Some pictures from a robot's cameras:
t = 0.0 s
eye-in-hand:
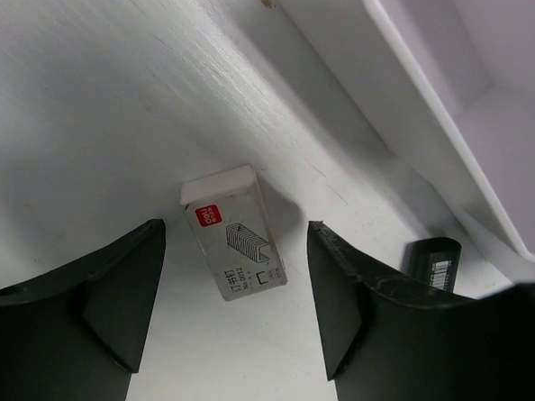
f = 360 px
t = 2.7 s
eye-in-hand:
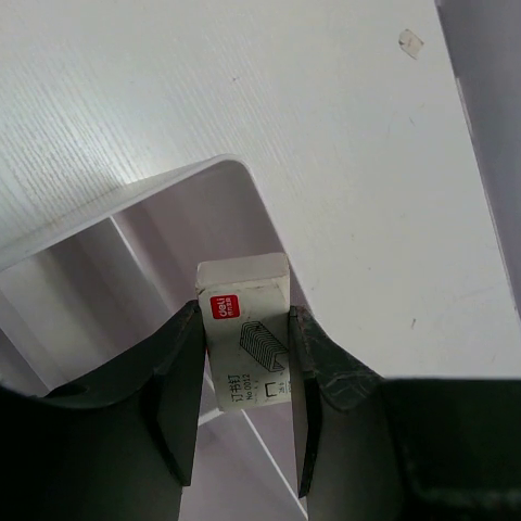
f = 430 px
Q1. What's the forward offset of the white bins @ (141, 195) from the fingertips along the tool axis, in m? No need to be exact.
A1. Close to 0.03m.

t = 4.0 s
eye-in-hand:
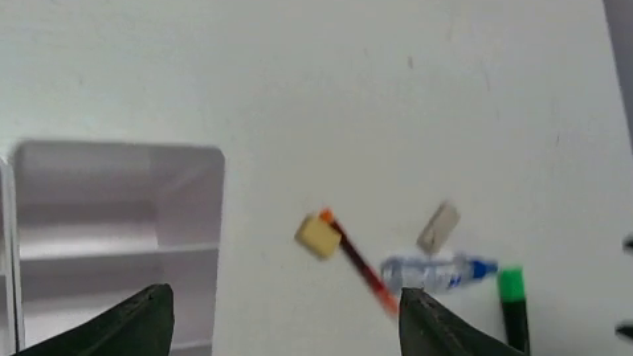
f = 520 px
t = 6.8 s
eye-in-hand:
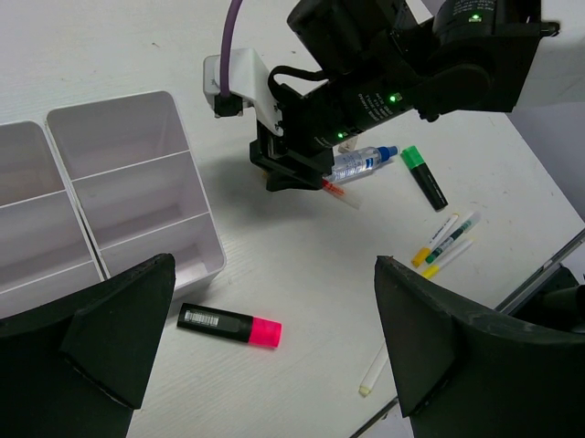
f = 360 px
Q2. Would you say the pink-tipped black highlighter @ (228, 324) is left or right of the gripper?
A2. Left, judging by the image.

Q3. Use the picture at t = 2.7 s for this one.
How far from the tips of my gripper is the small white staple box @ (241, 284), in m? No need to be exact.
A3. 0.02m.

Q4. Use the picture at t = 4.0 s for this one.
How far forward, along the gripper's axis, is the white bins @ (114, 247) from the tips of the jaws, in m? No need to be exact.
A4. It's 0.14m.

